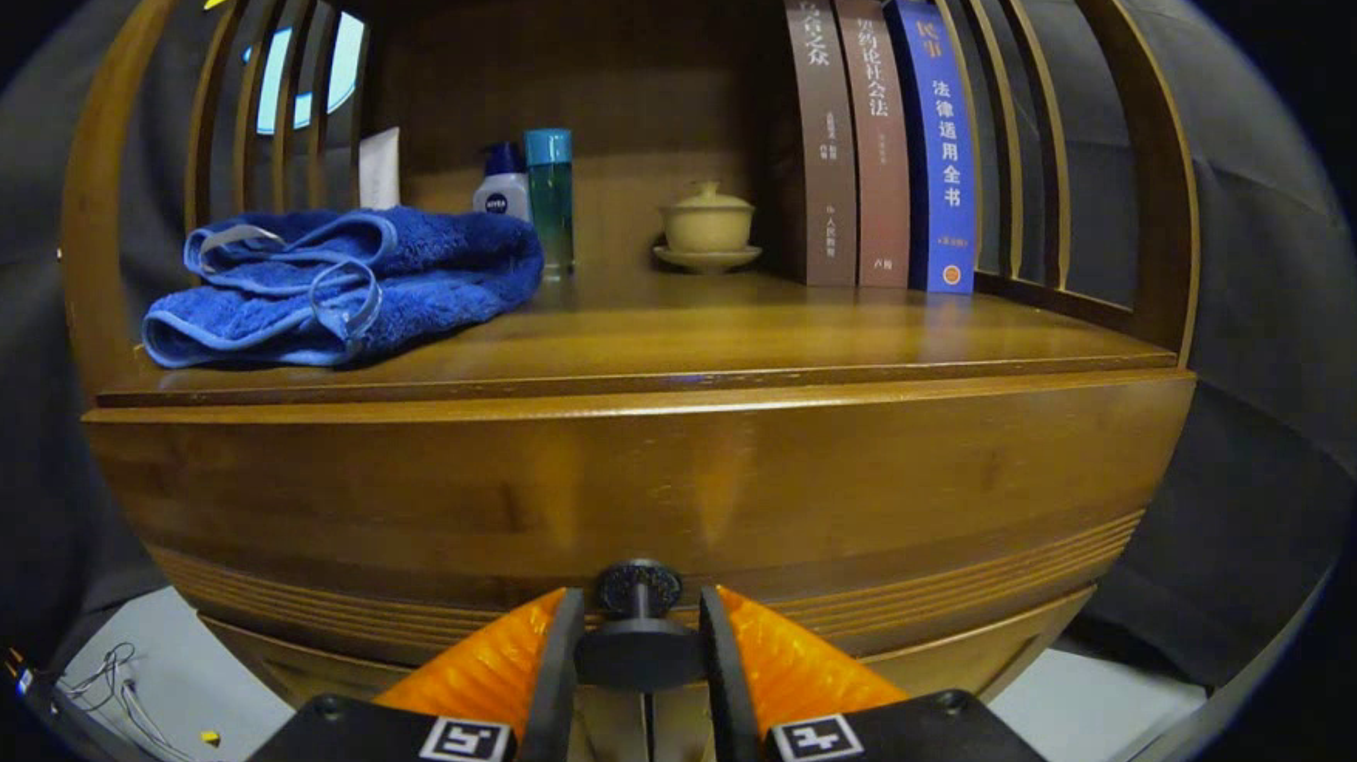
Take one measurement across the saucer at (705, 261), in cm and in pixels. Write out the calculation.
Actual span ≈ 7.2 cm
Opposite edges: (660, 258), (753, 260)
Span in the image = √((753 − 660)² + (260 − 258)²) = 93 px
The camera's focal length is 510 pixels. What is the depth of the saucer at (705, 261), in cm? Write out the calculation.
Distance from the camera = focal length × actual span ÷ span in the image = 510 × 7.2 ÷ 93 = 39.5 cm
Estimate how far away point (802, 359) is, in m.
0.145
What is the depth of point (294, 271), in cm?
17.8
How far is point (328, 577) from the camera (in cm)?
13.6
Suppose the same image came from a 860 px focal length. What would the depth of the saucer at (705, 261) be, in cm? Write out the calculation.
Distance from the camera = focal length × actual span ÷ span in the image = 860 × 7.2 ÷ 93 = 66.6 cm
